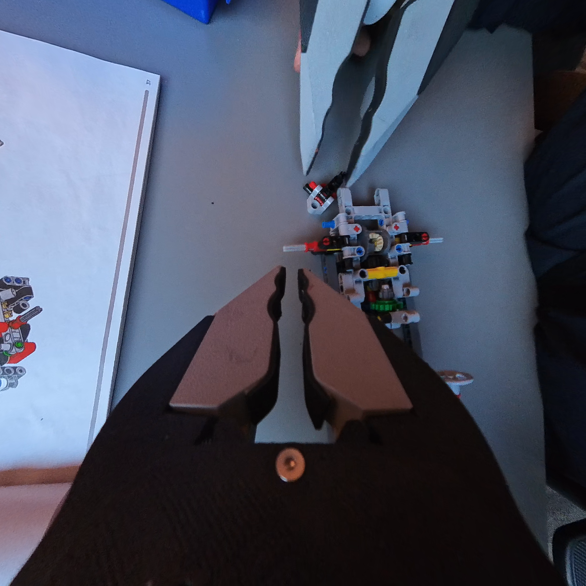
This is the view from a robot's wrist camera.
Of the point at 572,13 and the point at 484,422, the one nearer the lens is the point at 484,422.
Seen from the camera, the blue bin located at 196,8 lies at a depth of 0.174m.
The open instruction booklet located at 63,222 lies at roughly 0.148m from the camera.
When the dark sleeve located at 558,222 and the point at 26,221 are compared by distance to the camera, the closer is the point at 26,221.
The depth of the point at 136,231 is 0.159m.
The point at 550,290 sits 0.229m from the camera.
The image puts the point at 419,268 at a depth of 0.216m.
The real-world distance between the blue bin located at 196,8 and the dark sleeve located at 558,222 is approximately 0.328m.
